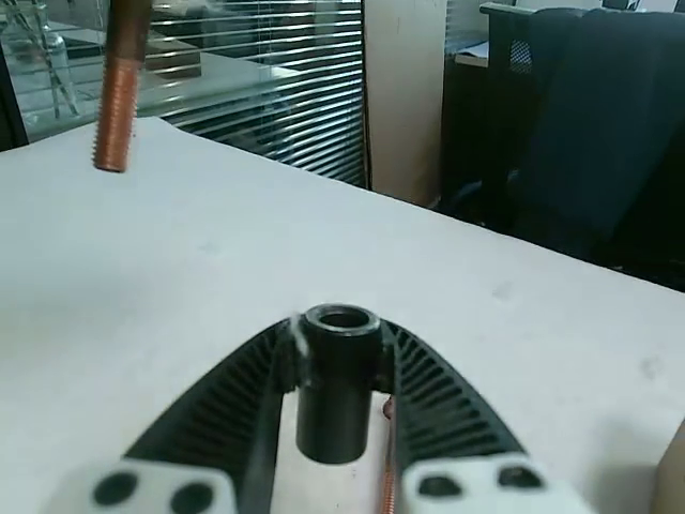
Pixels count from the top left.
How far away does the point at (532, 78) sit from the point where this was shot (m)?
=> It's about 0.596 m away.
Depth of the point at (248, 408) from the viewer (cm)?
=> It's about 9.6 cm away.
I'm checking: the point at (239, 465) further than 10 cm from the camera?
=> No.
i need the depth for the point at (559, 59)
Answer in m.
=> About 0.549 m.
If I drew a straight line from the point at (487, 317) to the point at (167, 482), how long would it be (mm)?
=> About 340 mm, straight-line.
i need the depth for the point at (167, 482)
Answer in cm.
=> 7.4 cm.
